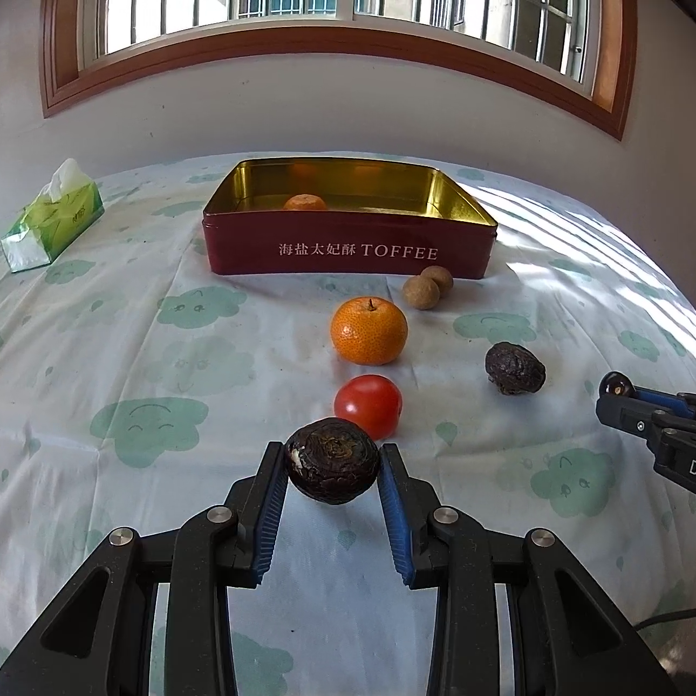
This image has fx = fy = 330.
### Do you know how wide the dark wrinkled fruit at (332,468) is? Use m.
I'd say 0.031 m.

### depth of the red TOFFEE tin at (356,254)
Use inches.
9.5 in.

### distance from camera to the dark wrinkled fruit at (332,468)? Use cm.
Approximately 10.3 cm.

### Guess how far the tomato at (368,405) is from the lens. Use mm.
Somewhere near 143 mm.

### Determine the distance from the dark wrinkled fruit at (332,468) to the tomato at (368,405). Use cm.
They're about 4.6 cm apart.

